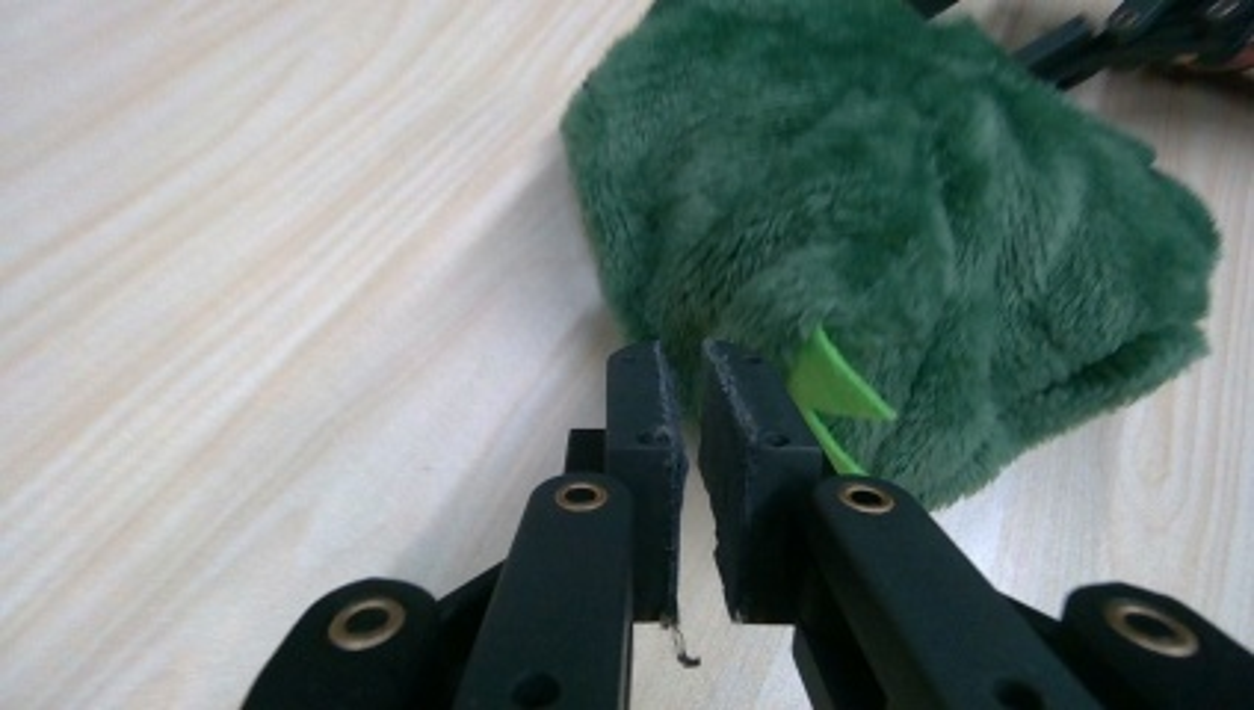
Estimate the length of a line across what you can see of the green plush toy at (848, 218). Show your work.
True size ≈ 13.9 cm
Edge pixels: (609, 53), (1118, 404)
Size in the image = √((1118 − 609)² + (404 − 53)²) = 618 px
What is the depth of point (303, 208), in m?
0.197
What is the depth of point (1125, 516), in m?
0.170
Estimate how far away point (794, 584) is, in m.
0.078
